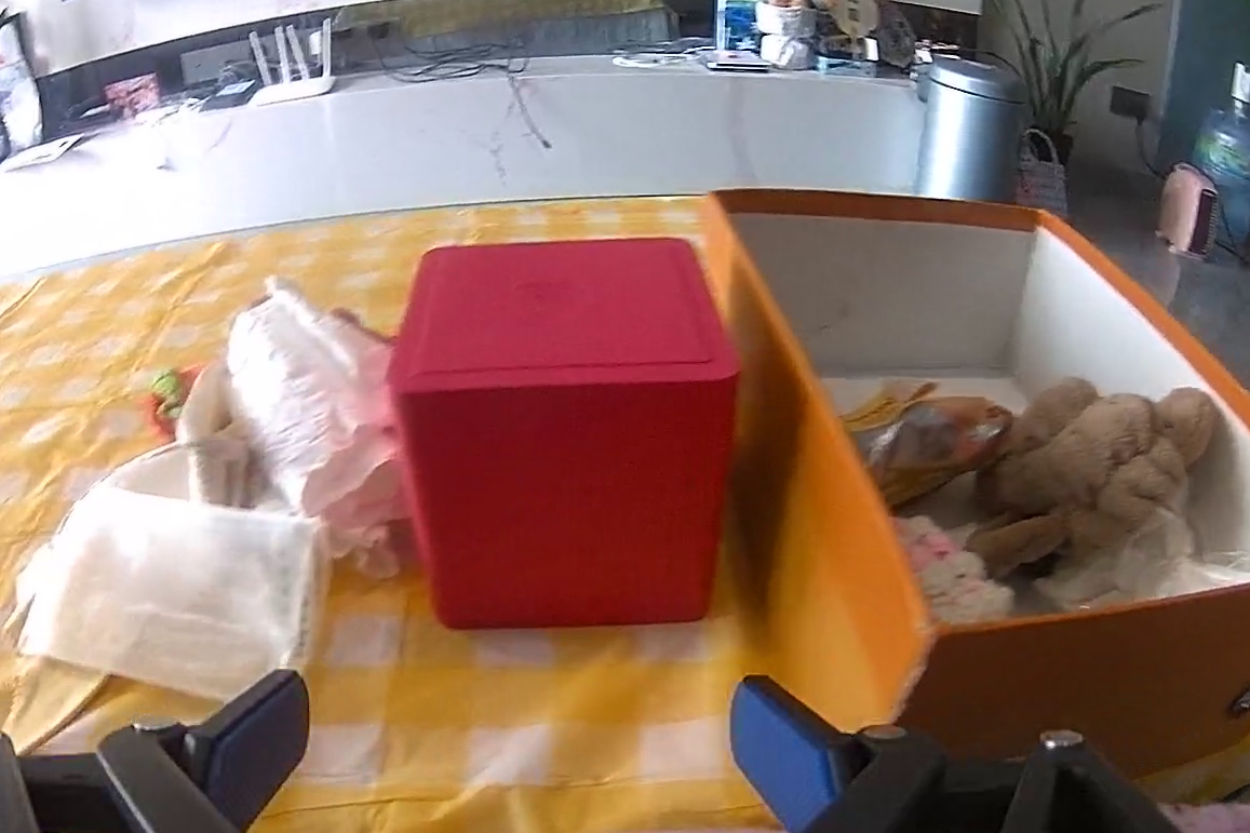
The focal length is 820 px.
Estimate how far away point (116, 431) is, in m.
0.46
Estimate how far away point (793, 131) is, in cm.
168.3
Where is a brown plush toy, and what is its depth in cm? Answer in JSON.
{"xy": [1089, 465], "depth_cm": 25.8}
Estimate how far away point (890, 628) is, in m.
0.20
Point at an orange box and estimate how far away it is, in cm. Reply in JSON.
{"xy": [837, 294], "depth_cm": 42.5}
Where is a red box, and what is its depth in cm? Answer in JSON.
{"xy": [562, 383], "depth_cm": 25.8}
